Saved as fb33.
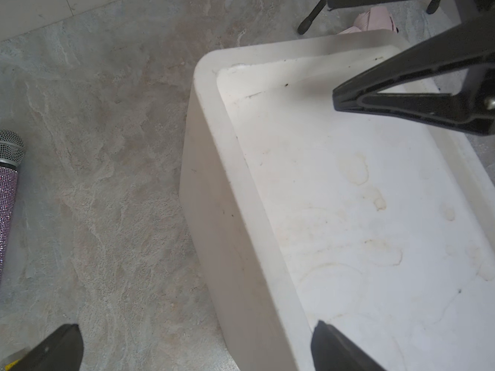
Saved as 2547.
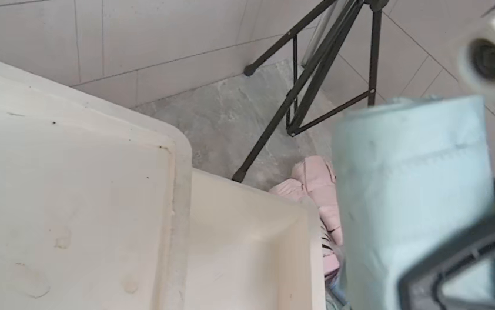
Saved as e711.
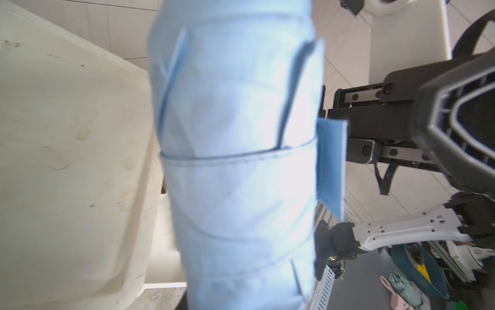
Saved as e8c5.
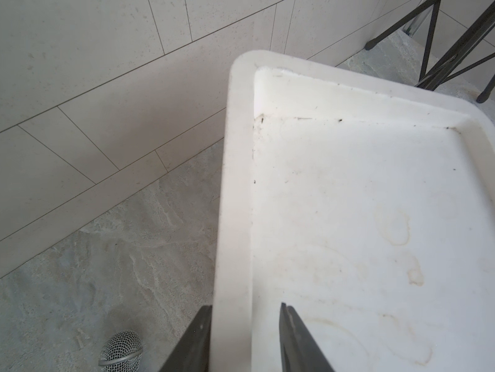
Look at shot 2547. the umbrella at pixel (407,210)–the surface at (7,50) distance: 53.0 cm
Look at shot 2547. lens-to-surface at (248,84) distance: 84.2 cm
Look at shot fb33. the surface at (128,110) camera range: 40.3 cm
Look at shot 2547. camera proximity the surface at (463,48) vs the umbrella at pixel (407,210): the umbrella at pixel (407,210)
